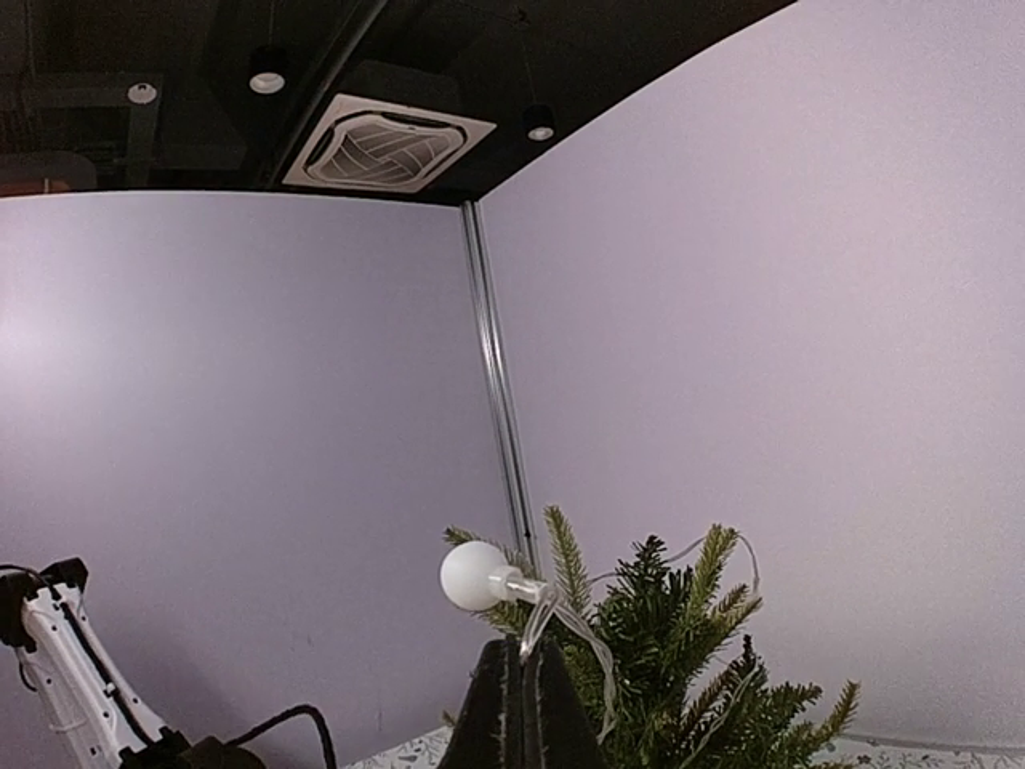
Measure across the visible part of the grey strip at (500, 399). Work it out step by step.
Real size ≈ 70.4 cm
Edge pixels: (467, 204), (527, 556)
Apparent size = √((527 − 467)² + (556 − 204)²) = 357 px
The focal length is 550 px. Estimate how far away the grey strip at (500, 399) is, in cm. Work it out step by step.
Depth = focal length × real size / apparent size = 550 × 70.4 / 357 = 108.5 cm
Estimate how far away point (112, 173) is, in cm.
247.8
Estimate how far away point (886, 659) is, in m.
0.508
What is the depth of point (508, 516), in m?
1.021
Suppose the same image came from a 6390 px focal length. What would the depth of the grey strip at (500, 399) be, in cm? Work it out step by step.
Depth = focal length × real size / apparent size = 6390 × 70.4 / 357 = 1260.1 cm
